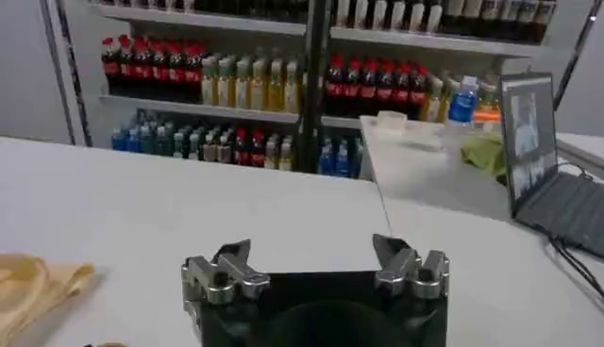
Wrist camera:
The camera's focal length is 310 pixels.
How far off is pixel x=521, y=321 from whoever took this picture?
0.35 m
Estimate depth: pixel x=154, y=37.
1.56 m
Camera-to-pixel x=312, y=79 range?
1.22 m
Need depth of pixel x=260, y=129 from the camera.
1.53 m
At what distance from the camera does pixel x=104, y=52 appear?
1.34 m
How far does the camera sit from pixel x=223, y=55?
1.46 m
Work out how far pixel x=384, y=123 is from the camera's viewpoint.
1.06 m
